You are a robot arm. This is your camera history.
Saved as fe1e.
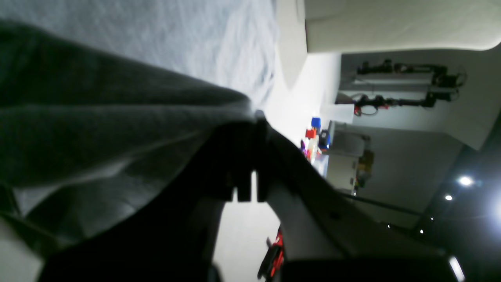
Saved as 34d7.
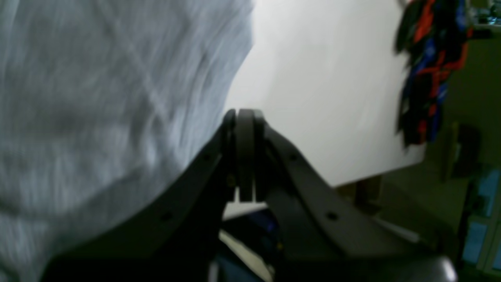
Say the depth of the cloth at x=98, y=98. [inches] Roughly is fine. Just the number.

4

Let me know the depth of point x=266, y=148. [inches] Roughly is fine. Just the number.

4

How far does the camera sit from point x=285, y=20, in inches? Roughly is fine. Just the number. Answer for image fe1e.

18

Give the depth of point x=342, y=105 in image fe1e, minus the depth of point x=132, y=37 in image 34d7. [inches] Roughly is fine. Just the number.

36

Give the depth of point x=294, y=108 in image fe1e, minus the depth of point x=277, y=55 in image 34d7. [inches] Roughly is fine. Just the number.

17

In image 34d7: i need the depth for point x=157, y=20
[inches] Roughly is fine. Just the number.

5

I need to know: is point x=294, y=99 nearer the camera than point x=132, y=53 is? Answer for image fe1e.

no

